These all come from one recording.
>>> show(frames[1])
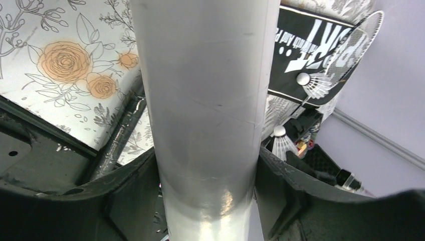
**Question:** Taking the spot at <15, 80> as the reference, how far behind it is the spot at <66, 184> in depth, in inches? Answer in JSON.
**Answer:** {"value_in": 3.6}

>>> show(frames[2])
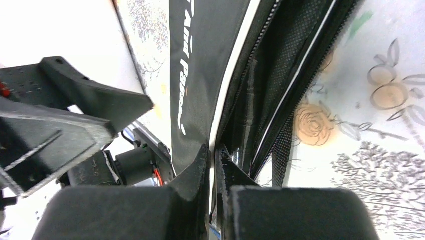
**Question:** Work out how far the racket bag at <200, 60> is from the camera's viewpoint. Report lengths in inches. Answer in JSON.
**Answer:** {"value_in": 5.8}

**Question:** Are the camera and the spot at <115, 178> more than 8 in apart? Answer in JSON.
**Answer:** {"value": true}

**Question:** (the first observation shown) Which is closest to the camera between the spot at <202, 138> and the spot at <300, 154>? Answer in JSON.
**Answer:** {"value": "spot at <202, 138>"}

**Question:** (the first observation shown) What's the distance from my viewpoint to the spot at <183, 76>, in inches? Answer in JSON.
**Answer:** {"value_in": 3.1}

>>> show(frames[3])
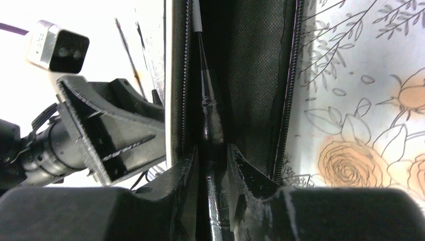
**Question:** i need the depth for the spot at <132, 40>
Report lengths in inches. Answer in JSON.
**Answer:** {"value_in": 19.5}

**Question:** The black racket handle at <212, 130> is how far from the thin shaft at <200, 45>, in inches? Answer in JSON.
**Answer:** {"value_in": 1.9}

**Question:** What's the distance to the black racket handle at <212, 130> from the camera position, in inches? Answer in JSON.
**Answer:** {"value_in": 5.1}

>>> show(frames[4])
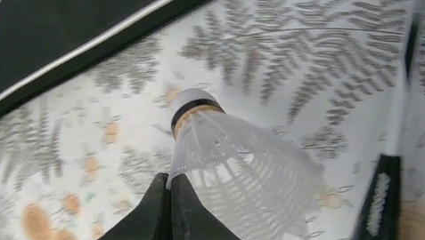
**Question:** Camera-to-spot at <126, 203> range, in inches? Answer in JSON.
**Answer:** {"value_in": 11.0}

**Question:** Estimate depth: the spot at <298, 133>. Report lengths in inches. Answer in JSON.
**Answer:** {"value_in": 8.5}

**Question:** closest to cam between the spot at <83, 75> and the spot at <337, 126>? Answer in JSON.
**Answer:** {"value": "spot at <337, 126>"}

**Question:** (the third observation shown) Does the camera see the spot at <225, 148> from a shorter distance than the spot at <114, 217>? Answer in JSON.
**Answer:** {"value": false}

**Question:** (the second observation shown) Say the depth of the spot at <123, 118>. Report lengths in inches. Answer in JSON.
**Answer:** {"value_in": 8.2}

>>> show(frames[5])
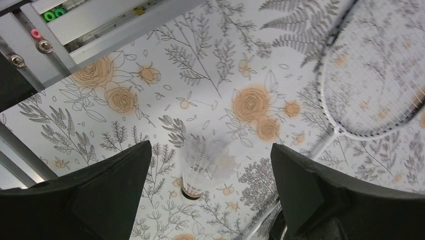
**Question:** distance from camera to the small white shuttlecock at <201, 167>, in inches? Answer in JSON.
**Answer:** {"value_in": 10.5}

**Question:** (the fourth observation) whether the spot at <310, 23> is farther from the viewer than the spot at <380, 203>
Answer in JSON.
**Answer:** {"value": true}

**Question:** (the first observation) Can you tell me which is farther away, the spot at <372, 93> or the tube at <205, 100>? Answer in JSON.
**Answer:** {"value": "spot at <372, 93>"}

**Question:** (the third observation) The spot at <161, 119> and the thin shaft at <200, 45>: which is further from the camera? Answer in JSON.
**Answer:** {"value": "spot at <161, 119>"}

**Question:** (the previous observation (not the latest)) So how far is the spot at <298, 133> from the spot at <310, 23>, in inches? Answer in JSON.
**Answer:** {"value_in": 2.3}

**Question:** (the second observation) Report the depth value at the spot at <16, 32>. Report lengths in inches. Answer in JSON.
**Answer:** {"value_in": 12.6}

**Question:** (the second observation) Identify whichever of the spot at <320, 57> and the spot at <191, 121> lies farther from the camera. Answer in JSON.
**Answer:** {"value": "spot at <191, 121>"}

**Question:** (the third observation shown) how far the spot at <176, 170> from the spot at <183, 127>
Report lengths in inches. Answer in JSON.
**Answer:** {"value_in": 1.1}

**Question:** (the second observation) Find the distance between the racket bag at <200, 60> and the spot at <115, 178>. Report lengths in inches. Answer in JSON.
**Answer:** {"value_in": 11.5}

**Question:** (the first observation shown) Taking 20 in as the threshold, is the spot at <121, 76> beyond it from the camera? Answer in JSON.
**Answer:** {"value": false}

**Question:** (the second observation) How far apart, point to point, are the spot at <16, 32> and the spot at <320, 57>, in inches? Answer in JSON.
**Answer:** {"value_in": 16.6}

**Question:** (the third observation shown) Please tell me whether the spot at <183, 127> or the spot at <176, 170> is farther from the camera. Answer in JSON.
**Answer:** {"value": "spot at <183, 127>"}

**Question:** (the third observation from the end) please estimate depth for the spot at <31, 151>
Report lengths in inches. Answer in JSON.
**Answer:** {"value_in": 8.4}

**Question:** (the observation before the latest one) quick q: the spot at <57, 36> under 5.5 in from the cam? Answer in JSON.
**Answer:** {"value": false}

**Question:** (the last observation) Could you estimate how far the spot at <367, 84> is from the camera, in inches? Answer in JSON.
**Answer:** {"value_in": 10.9}

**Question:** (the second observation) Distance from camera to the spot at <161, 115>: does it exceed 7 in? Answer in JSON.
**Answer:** {"value": true}

